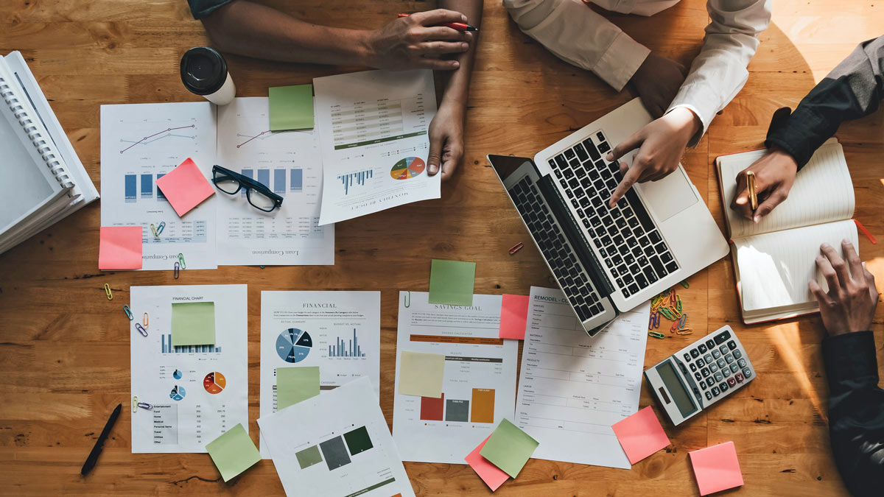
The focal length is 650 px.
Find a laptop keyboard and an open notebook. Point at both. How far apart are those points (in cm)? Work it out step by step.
Laptop keyboard: pixel (616, 223), depth ≈ 109.9 cm
Open notebook: pixel (787, 233), depth ≈ 113.8 cm
Offset in the image plane ≈ 31.2 cm
Depth offset = 113.8 - 109.9 = 3.9 cm
Total distance = sqrt(offset in the image plane^2 + depth offset^2) = sqrt(31.2^2 + 3.9^2) = 31.4 cm
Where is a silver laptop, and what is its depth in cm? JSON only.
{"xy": [602, 233], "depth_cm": 109.7}
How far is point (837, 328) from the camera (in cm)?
111.5
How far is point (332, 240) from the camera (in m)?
1.163
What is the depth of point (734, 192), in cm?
114.1
